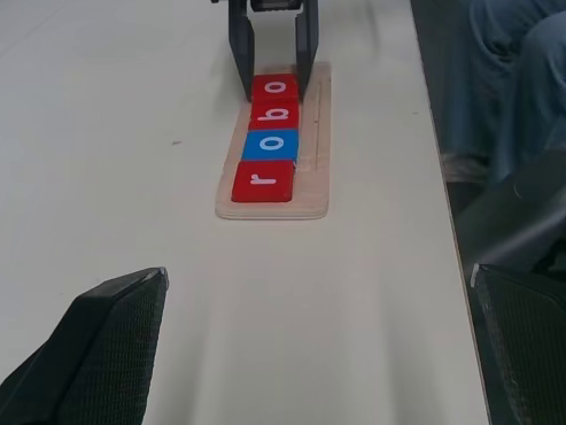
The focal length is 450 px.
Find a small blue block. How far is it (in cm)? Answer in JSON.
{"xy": [264, 145], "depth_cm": 25.6}
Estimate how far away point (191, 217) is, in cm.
22.3
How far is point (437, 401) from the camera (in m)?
0.15
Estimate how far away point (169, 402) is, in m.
0.16
